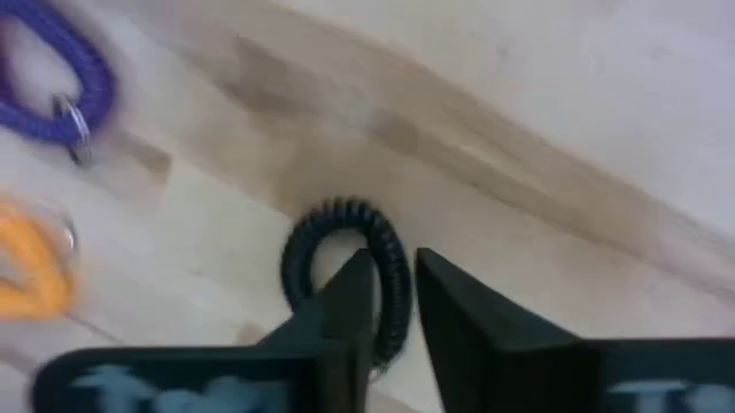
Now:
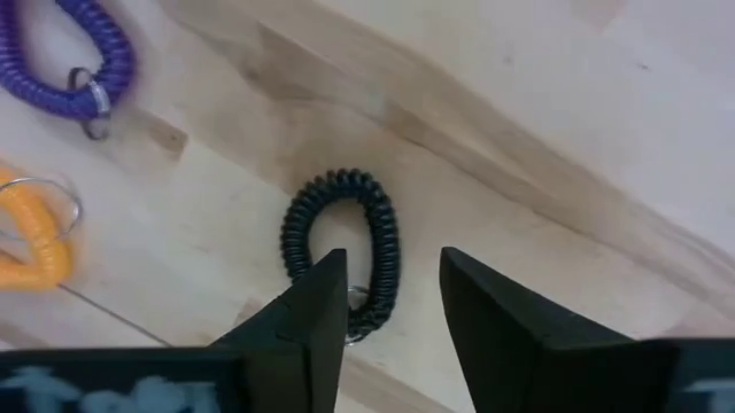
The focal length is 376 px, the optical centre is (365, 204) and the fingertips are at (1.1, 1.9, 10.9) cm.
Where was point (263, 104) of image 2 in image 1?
[247, 120]
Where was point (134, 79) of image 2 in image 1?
[115, 102]
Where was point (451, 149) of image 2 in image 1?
[448, 156]
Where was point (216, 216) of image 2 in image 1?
[209, 238]
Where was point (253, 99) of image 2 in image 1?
[236, 115]
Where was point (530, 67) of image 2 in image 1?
[527, 64]
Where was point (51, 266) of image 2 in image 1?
[50, 293]
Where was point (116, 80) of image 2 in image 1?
[96, 105]
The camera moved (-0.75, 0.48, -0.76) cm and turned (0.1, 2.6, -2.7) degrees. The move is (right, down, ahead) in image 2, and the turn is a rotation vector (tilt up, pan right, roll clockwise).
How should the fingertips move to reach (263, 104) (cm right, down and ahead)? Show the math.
In image 1: (247, 120)
Lens distortion: small
Without the rotation = (247, 120) rotated by (-0.1, -2.6, 2.7) degrees = (232, 113)
Parallax in x = 232 - 263 = -31 px
Pixels from centre = 232 - 365 = -133 px
Depth = (focal length · move right - pixels from centre · move ahead) / parallax = (376 · (-0.75) - (-133) · (-0.76)) / (-31) = (-282 - 101.08) / (-31) = -383.08 / (-31) = 12.4 cm
Right of the camera = (x - centre x) · depth / focal length = (263 - 365) · 12.4 / 376 = -3.4 cm
Down from the camera = (y - centre y) · depth / focal length = (104 - 204) · 12.4 / 376 = -3.3 cm
Offset = (right, down, depth) - fingertips = (-3.4, -3.3, 12.4) - (1.1, 1.9, 10.9) = (-4.5, -5.2, 1.5) cm
Between the fingers? no
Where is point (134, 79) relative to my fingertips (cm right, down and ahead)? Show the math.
In image 1: (115, 102)
Lens distortion: small
Without the rotation = (115, 102) rotated by (-0.1, -2.6, 2.7) degrees = (95, 87)
Parallax in x = 95 - 134 = -39 px
Pixels from centre = 95 - 365 = -270 px
Depth = (focal length · move right - pixels from centre · move ahead) / parallax = (376 · (-0.75) - (-270) · (-0.76)) / (-39) = (-282 - 205.2) / (-39) = -487.2 / (-39) = 12.5 cm
Right of the camera = (x - centre x) · depth / focal length = (134 - 365) · 12.5 / 376 = -7.7 cm
Down from the camera = (y - centre y) · depth / focal length = (79 - 204) · 12.5 / 376 = -4.2 cm
Offset = (right, down, depth) - fingertips = (-7.7, -4.2, 12.5) - (1.1, 1.9, 10.9) = (-8.8, -6.1, 1.6) cm
Between the fingers? no
